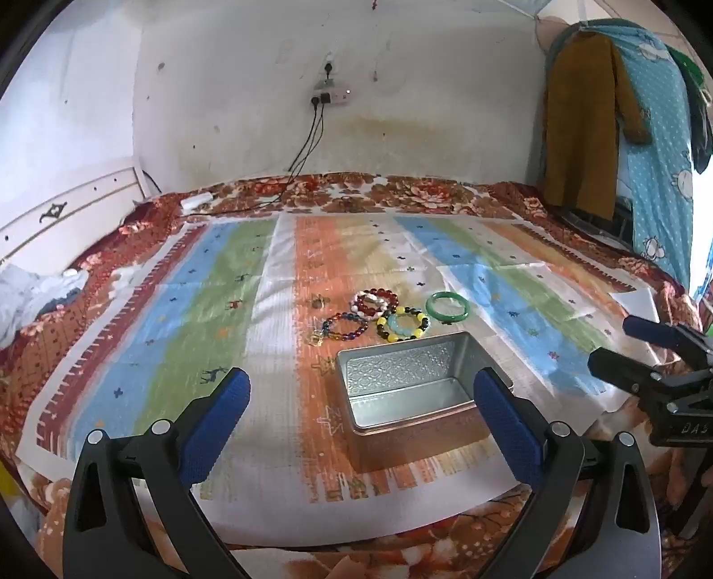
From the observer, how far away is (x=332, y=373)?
31.5cm

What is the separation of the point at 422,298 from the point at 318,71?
1.088 m

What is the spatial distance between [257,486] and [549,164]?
4.911ft

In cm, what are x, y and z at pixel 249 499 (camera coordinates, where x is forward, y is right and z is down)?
(16.7, -9.0, 17.4)

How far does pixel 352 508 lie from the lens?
17.1cm

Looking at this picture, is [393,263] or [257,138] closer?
[393,263]

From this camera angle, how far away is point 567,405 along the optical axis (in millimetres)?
235

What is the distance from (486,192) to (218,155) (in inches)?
49.69

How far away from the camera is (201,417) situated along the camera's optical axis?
0.069 meters

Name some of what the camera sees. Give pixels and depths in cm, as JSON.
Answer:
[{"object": "white charger", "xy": [196, 200], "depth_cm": 97.1}, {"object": "striped cloth", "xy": [213, 313], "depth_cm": 40.0}, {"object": "open metal tin", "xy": [415, 389], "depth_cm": 28.5}, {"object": "wall socket", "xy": [329, 98], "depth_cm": 93.9}]

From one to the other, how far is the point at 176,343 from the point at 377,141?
1.134m

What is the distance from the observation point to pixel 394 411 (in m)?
0.260

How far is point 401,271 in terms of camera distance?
1.815ft

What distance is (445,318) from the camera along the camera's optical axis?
1.363ft

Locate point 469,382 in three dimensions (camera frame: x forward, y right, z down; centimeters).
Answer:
(26.7, 12.1, 10.0)

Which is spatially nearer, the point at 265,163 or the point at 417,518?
the point at 417,518

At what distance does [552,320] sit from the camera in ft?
1.343

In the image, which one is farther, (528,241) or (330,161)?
(330,161)
